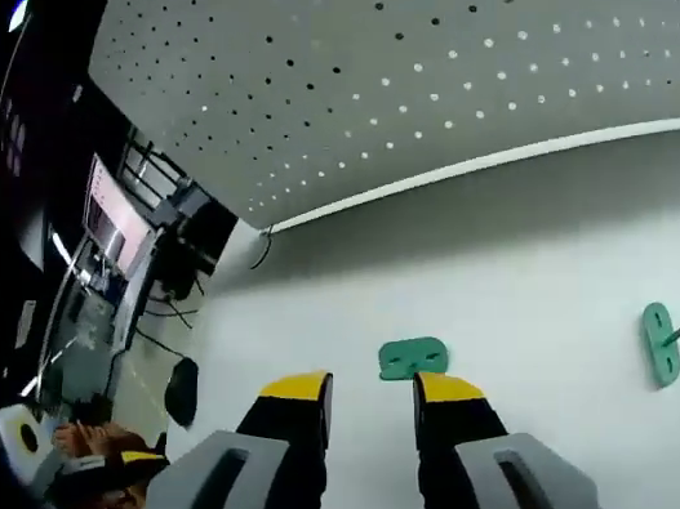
In this picture, how far from the camera is the green plate near column 413, row 357 (inches)? Digits only.
Answer:
5.8
How much distance lies between the surface at column 385, row 316 and the green plate near column 413, row 357, point to point (inches)? Digits only.
Answer:
1.8
Length of the straight line joining the surface at column 249, row 329 and the surface at column 466, row 335 (inches)? Digits only.
Answer:
9.2
How far back from the lens is the surface at column 385, row 316 (inches)? Digits only.
Answer:
7.4
If I'm looking through this camera, how far away is the surface at column 283, row 210 (inches)? Digits only.
Answer:
12.8
From the viewpoint of this shot, is the surface at column 272, row 144 under 20in away? Write 1 for yes and 0 for no.
Answer:
1
Now determine: the surface at column 466, row 335 or the surface at column 249, row 329, which is farther from the camera?
Answer:
surface at column 249, row 329
For this image, determine the depth of the surface at column 323, row 240. In inches, please. Digits only.
Answer:
11.4
